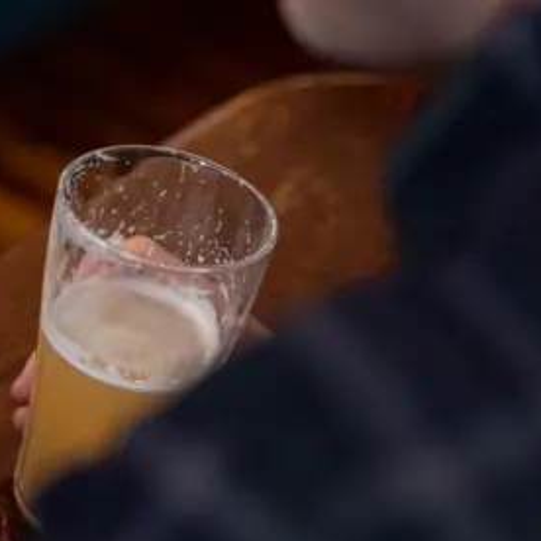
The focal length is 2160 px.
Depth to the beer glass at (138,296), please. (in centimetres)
79.3

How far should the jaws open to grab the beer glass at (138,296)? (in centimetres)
7.6

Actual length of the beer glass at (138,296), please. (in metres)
0.146

